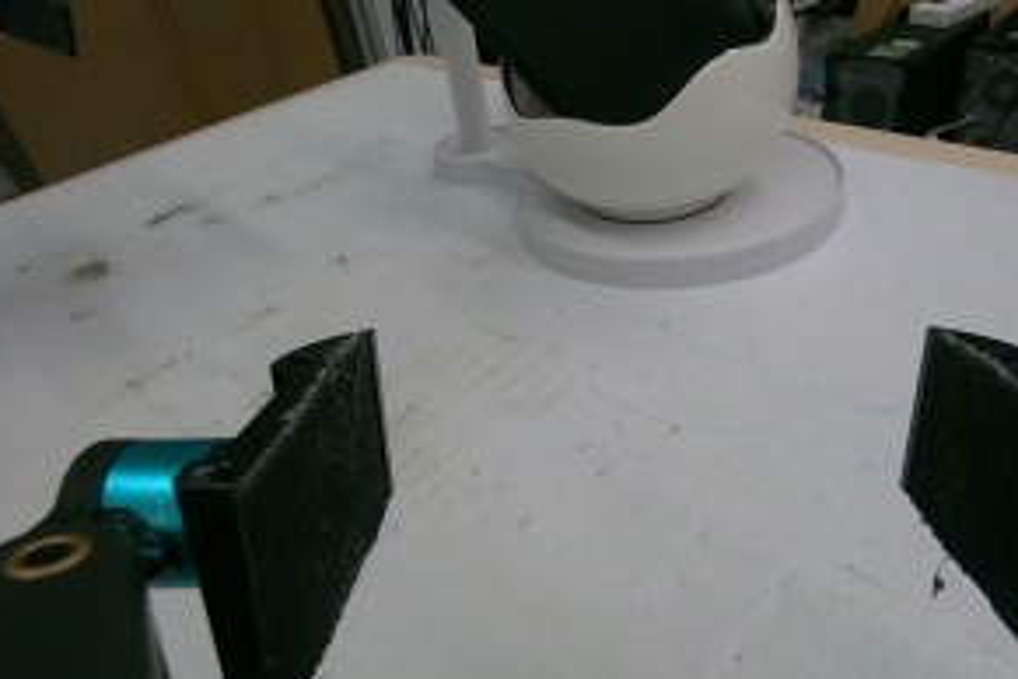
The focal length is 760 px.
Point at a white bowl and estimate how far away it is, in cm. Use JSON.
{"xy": [652, 169], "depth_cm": 31.9}
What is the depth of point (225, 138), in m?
0.59
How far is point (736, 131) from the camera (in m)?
0.31
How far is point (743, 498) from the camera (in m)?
0.24
